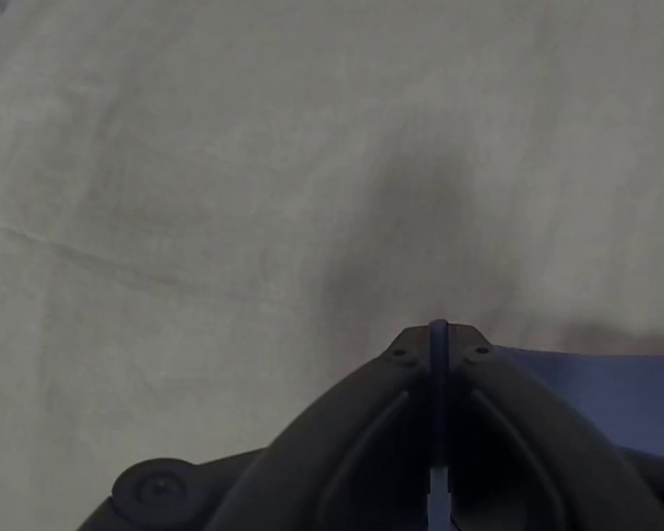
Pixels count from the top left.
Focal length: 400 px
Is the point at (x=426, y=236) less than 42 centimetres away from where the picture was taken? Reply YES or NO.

YES

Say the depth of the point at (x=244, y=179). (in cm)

Estimated at 23.3 centimetres.

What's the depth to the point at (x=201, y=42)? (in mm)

Approximately 294 millimetres.

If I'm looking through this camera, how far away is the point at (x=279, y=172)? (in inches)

Depth: 9.0 inches.

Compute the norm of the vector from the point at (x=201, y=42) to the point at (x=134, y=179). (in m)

Close to 0.137 metres.

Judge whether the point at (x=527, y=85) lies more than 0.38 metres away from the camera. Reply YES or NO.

NO

